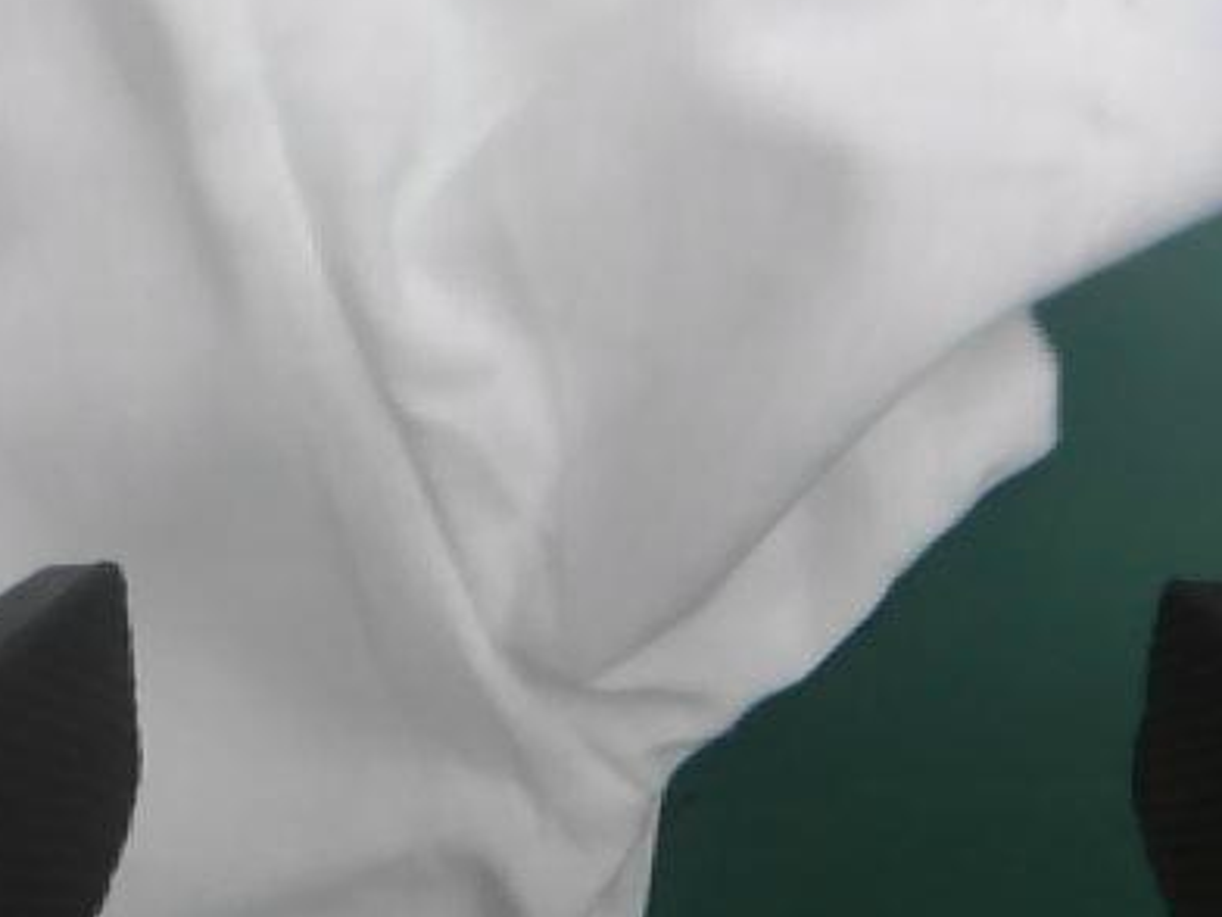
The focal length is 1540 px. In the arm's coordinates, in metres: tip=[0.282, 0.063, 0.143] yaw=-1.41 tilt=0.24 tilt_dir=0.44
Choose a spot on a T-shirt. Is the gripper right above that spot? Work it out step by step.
T-shirt: pixel (565, 319)
Spot straight below the gripper: (671, 461)
Error right in the picture ≈ -0.013 m
Error up in the picture ≈ 0.017 m
Picture right, in the arm's axes = (cos(yaw), sin(yaw)) = (cos(-1.41), sin(-1.41)) = (0.160, -0.987)
Picture up, in the arm's axes = (-sin(yaw), cos(yaw)) = (0.987, 0.160)
Move = error right × picture right + error up × picture up = -0.013 × (0.160, -0.987) + 0.017 × (0.987, 0.160) = (0.015, 0.016) m
Goal = tip + move = (0.282, 0.063) + (0.015, 0.016) = (0.297, 0.079) m
Distance to move = √(0.015² + 0.016²) = 0.022 m
Lined up (within 0.02 m)? 0.022 ≥ 0.02, so no
